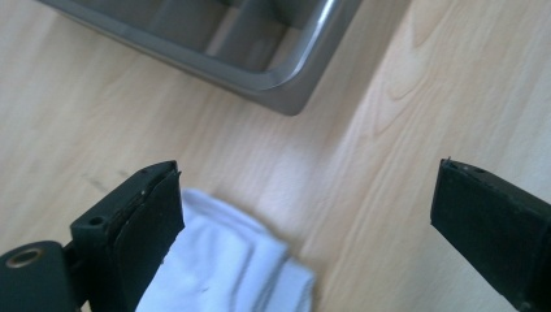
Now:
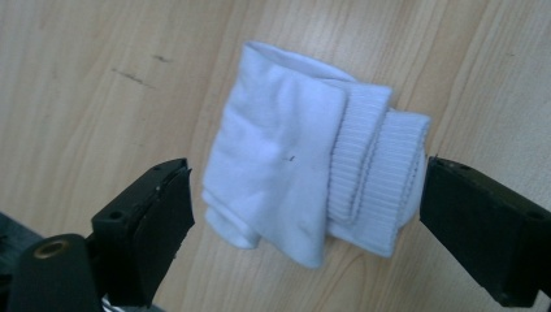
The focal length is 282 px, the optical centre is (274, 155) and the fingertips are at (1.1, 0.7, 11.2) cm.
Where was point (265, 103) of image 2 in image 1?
[188, 244]
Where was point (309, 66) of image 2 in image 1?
[229, 215]
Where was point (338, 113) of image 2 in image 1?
[243, 261]
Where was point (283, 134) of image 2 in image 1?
[200, 269]
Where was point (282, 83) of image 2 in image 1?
[202, 231]
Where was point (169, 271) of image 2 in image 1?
out of view
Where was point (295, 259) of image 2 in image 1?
out of view
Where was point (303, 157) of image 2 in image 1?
[214, 290]
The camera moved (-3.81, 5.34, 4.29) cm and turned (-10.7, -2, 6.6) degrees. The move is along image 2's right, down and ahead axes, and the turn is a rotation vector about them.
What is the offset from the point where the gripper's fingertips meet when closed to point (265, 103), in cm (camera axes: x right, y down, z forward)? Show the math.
In image 1: (188, 244)
Lens distortion: small
Without the rotation = (188, 244) rotated by (10.7, 2, -6.6) degrees = (209, 196)
Disparity in y = 196 - 103 = 93 px
Pixels from centre = 196 - 155 = 41 px
Depth = (focal length * move down - pixels from centre * move ahead) / disparity = (282 * 5.34 - 41 * 4.29) / 93 = (1505.88 - 175.89) / 93 = 1329.99 / 93 = 14.3 cm
Right of the camera = (x - centre x) * depth / focal length = (265 - 274) * 14.3 / 282 = -0.5 cm
Down from the camera = (y - centre y) * depth / focal length = (103 - 155) * 14.3 / 282 = -2.6 cm
Offset = (right, down, depth) - fingertips = (-0.5, -2.6, 14.3) - (1.1, 0.7, 11.2) = (-1.6, -3.3, 3.1) cm
Between the fingers? no
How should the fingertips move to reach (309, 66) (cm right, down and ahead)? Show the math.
In image 1: (229, 215)
Lens distortion: small
Without the rotation = (229, 215) rotated by (10.7, 2, -6.6) degrees = (244, 165)
Disparity in y = 165 - 66 = 99 px
Pixels from centre = 165 - 155 = 10 px
Depth = (focal length * move down - pixels from centre * move ahead) / disparity = (282 * 5.34 - 10 * 4.29) / 99 = (1505.88 - 42.9) / 99 = 1462.98 / 99 = 14.8 cm
Right of the camera = (x - centre x) * depth / focal length = (309 - 274) * 14.8 / 282 = 1.8 cm
Down from the camera = (y - centre y) * depth / focal length = (66 - 155) * 14.8 / 282 = -4.7 cm
Offset = (right, down, depth) - fingertips = (1.8, -4.7, 14.8) - (1.1, 0.7, 11.2) = (0.7, -5.4, 3.6) cm
Between the fingers? no
